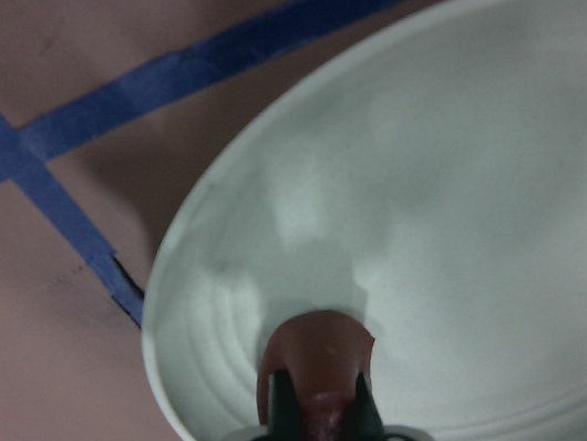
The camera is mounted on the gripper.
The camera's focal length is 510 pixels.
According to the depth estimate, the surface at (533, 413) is 20 centimetres from the camera.
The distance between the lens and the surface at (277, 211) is 13 centimetres.
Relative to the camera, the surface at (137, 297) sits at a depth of 16 centimetres.
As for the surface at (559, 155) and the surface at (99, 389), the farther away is the surface at (99, 389).
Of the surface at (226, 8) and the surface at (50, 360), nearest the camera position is the surface at (226, 8).
